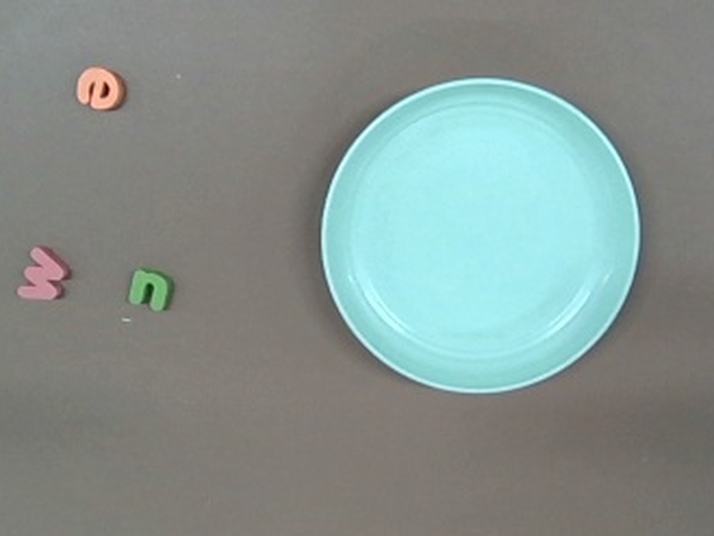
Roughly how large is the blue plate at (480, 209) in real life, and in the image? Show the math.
True size ≈ 19.8 cm
Edges: (410, 377), (551, 95)
Size in the image = √((551 − 410)² + (377 − 95)²) = 315 px
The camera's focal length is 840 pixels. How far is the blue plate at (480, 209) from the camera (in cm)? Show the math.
Distance from the camera = focal length × true size ÷ size in the image = 840 × 19.8 ÷ 315 = 52.8 cm
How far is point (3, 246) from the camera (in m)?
0.547
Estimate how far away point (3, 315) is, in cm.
55.8
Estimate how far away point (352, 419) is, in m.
0.578
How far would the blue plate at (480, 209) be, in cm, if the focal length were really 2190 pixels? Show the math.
Distance from the camera = focal length × true size ÷ size in the image = 2190 × 19.8 ÷ 315 = 137.7 cm
